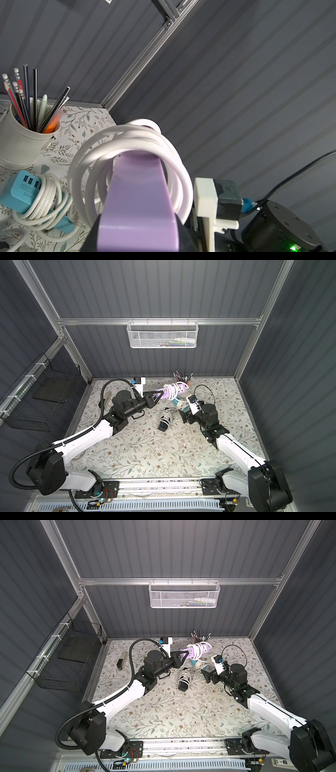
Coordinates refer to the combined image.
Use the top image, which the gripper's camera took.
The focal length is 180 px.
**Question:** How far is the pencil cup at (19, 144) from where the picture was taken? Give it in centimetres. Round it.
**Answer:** 29 centimetres

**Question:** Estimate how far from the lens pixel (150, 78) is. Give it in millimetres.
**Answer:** 741 millimetres

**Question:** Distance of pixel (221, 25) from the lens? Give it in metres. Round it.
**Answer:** 0.65 metres

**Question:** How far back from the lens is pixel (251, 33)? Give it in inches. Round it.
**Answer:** 25 inches

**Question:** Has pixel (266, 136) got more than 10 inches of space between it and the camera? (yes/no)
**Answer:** yes

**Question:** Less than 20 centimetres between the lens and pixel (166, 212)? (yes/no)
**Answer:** yes

